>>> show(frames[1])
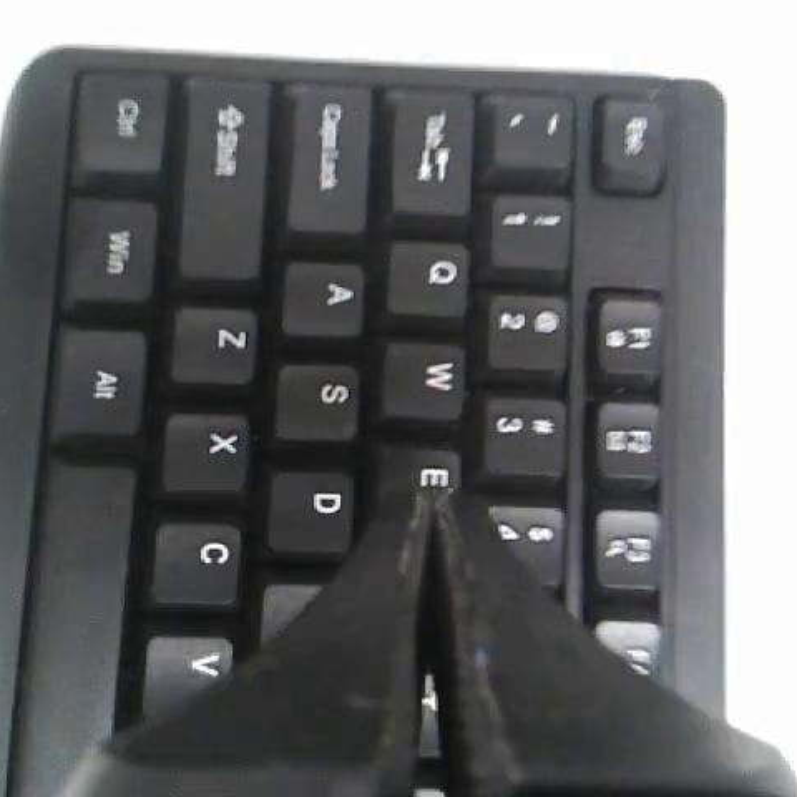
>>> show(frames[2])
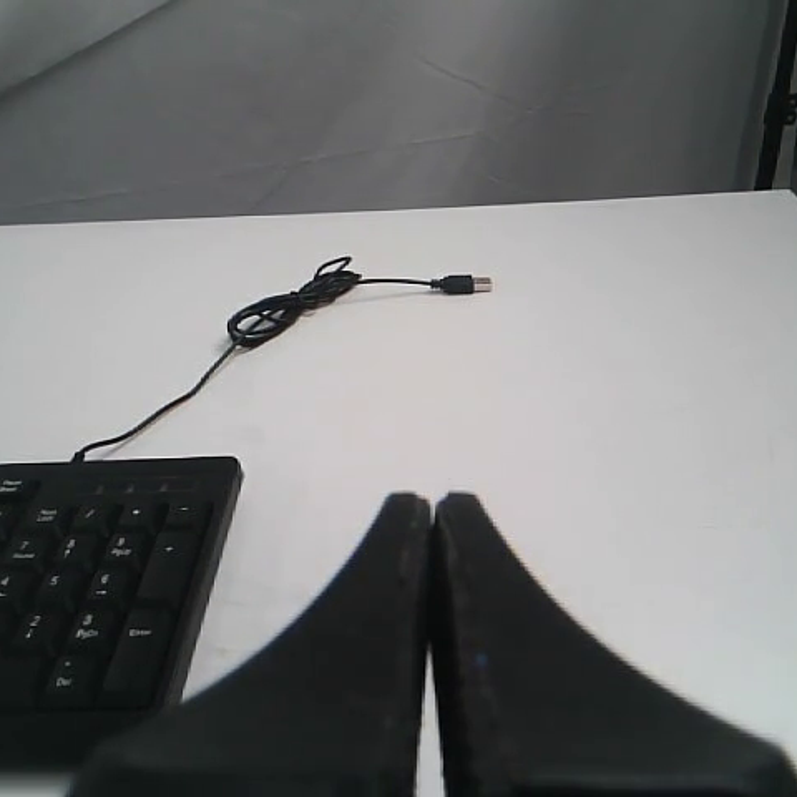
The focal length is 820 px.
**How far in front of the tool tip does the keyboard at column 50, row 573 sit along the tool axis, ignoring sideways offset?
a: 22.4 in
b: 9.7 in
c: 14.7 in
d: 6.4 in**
d

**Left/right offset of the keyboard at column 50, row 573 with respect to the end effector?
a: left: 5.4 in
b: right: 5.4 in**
a

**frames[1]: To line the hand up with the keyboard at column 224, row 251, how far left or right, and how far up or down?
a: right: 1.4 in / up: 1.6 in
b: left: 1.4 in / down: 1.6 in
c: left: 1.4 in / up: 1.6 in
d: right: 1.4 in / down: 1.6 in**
c

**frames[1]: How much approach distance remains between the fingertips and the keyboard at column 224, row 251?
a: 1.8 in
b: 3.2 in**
a

